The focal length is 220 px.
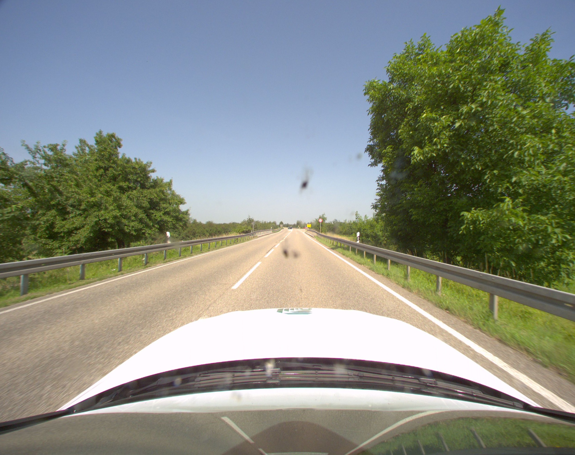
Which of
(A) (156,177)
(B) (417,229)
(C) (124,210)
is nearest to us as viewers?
(B) (417,229)

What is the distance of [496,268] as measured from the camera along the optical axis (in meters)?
7.36

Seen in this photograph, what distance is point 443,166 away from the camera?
7846mm

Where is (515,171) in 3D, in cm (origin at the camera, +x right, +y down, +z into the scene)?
(747, -181, 717)

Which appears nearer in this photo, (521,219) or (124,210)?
(521,219)

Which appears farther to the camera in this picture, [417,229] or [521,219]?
[417,229]

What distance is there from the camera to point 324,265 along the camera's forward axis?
878cm

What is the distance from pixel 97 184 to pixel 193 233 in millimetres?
48717

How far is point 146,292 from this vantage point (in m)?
5.18

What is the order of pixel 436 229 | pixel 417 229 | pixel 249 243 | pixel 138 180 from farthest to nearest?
pixel 249 243, pixel 138 180, pixel 417 229, pixel 436 229

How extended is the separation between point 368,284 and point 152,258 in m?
11.2

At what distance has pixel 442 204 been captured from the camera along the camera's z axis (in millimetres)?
9794

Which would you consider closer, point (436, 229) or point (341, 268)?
point (341, 268)

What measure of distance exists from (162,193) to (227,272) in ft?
36.0

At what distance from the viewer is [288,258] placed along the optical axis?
35.8ft

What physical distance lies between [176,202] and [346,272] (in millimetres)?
13162

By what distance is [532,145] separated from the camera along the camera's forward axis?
18.7 feet

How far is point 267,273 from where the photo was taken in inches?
286

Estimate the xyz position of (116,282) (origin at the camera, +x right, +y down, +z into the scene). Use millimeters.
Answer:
(-4826, 1546, 5944)

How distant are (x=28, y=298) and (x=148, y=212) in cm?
989

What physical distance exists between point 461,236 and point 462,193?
1.56 m

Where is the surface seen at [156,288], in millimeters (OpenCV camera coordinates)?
(-3463, 1556, 5502)

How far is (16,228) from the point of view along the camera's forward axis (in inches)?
272
